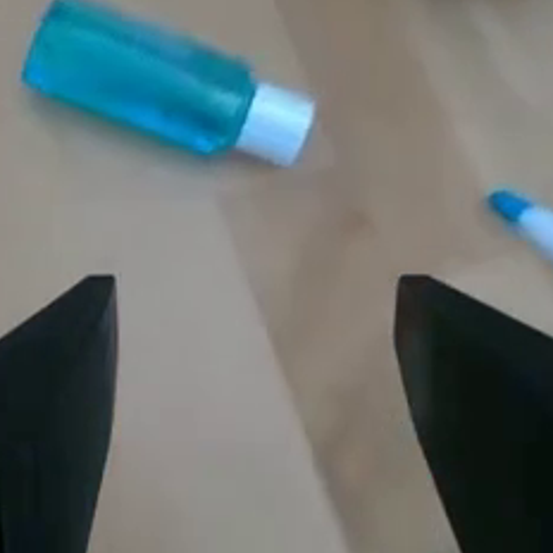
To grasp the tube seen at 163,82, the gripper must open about 3.4 cm.
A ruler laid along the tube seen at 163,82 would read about 9.0 cm.
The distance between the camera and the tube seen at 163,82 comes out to 24.0 cm.
